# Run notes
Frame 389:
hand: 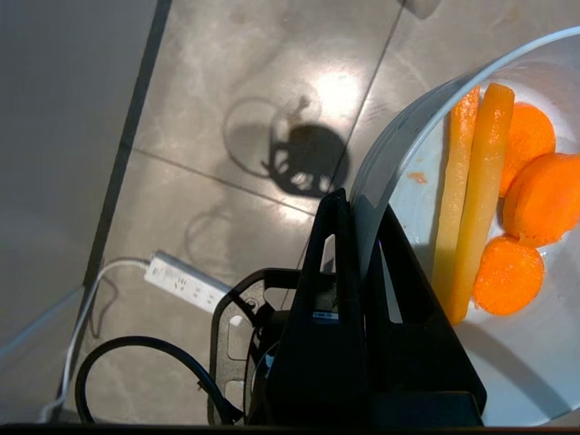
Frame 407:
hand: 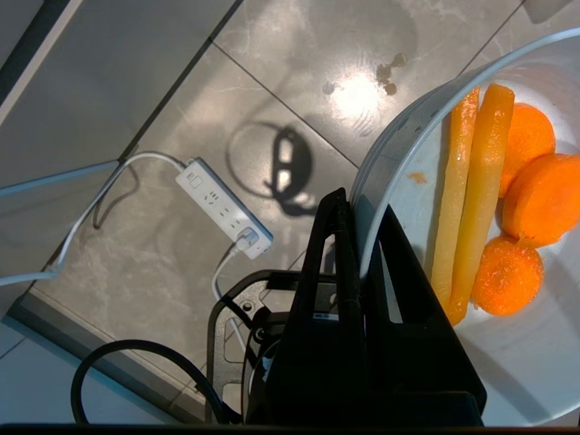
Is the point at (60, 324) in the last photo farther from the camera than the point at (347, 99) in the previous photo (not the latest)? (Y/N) Y
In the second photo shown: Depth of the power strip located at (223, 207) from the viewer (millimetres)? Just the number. 738
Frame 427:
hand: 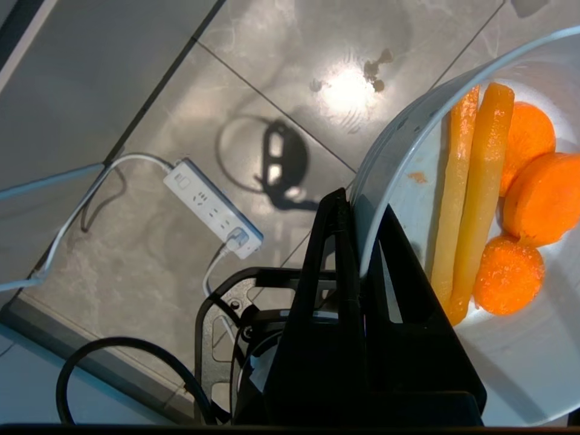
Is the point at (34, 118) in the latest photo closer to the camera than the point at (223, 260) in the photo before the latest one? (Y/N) Y
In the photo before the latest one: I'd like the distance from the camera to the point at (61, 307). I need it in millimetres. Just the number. 837
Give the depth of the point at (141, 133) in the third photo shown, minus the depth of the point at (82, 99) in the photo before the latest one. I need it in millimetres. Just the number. 314
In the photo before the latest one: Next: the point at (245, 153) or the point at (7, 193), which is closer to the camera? point at (7, 193)
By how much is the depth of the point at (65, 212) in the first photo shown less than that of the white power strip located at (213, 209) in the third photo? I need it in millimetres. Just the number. 171
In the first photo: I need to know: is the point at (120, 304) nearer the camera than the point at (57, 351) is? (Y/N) N
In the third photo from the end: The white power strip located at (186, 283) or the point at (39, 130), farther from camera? white power strip located at (186, 283)
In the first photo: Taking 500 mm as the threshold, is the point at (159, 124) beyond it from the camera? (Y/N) Y
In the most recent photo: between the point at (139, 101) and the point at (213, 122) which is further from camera point at (213, 122)
